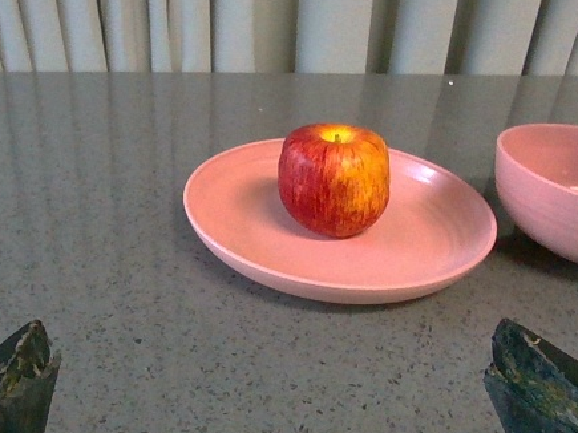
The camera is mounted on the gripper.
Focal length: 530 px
Is the bowl at (540, 158) or the plate at (433, 234) located farther from the gripper's fingertips? -> the bowl
To line up with the gripper, should the apple travel right or left across the picture? -> left
Does 330 mm of forward motion undershoot the apple, in terms of where the gripper's fingertips end up? Reply YES or NO. -> NO
In the image, to move the apple to the plate at (433, 234), is the direction down or up? -> down
